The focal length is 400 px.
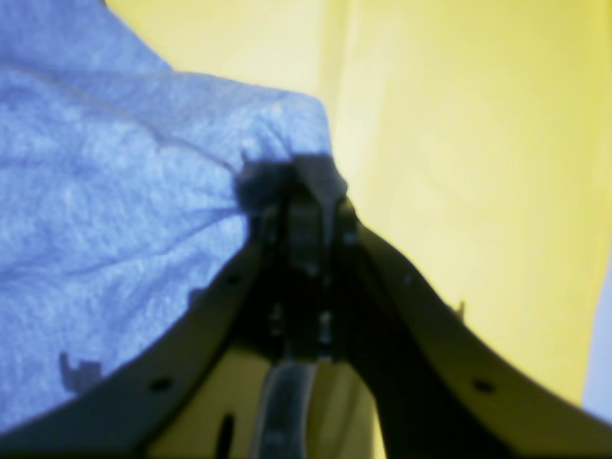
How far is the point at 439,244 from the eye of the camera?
0.24 meters

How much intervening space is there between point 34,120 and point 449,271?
0.705ft

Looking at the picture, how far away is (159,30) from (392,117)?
0.13 metres

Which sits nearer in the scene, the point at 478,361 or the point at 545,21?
the point at 478,361

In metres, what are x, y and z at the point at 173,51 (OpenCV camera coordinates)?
(-0.063, -0.085, 0.196)

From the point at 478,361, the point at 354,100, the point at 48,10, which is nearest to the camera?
the point at 478,361

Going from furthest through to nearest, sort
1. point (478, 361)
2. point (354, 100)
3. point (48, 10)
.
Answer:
point (354, 100) → point (48, 10) → point (478, 361)

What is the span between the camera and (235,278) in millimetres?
87

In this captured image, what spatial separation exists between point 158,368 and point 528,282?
260 millimetres

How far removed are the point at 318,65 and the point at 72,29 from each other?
11.4 centimetres

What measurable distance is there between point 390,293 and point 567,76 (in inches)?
10.74

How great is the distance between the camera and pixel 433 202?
23.8 cm

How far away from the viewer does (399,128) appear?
0.23m

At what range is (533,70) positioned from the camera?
0.26 metres

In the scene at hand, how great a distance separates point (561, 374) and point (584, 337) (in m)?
0.03

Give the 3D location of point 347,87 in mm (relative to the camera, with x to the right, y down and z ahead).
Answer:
(23, -78, 222)

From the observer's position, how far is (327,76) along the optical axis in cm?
21.9

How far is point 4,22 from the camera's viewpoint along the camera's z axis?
0.520ft

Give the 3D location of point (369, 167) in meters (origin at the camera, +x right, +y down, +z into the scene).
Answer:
(0.036, -0.035, 0.226)

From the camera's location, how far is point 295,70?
0.700 feet

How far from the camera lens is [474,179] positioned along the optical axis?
246mm

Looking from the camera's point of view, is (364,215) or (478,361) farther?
(364,215)

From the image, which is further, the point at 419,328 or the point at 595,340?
the point at 595,340
